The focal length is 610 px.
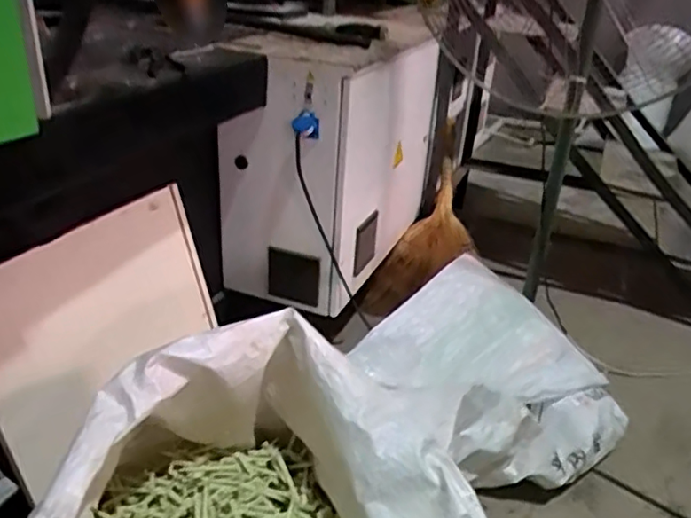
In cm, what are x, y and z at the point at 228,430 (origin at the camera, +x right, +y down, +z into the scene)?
(-19.5, 28.6, 102.4)

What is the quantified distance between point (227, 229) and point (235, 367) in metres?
0.700

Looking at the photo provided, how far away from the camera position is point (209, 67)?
1151 millimetres

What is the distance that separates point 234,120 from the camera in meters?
1.346

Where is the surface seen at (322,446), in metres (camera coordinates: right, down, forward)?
(-0.038, 0.306, 1.001)

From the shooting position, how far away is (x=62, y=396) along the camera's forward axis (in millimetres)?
1060

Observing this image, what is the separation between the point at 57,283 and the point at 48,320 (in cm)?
6.6

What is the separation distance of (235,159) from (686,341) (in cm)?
141.7

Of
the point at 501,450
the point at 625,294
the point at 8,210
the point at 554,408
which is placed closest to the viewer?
the point at 8,210

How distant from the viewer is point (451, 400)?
1.180 m

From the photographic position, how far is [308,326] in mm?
940

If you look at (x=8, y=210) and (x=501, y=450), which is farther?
(x=501, y=450)

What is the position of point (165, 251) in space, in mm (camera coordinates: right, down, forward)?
(-380, -16, 1298)

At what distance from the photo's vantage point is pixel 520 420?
1.270 meters

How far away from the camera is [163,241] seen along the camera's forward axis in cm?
131.2

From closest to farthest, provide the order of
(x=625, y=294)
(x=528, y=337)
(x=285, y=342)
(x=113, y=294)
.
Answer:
(x=285, y=342), (x=113, y=294), (x=528, y=337), (x=625, y=294)

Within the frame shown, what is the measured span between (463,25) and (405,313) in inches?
33.88

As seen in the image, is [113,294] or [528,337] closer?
[113,294]

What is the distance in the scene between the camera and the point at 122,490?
38.02 inches

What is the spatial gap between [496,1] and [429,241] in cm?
96.0

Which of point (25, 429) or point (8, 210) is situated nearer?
point (8, 210)

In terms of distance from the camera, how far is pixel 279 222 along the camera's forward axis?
1.518 m

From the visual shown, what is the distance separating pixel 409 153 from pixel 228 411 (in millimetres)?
1095
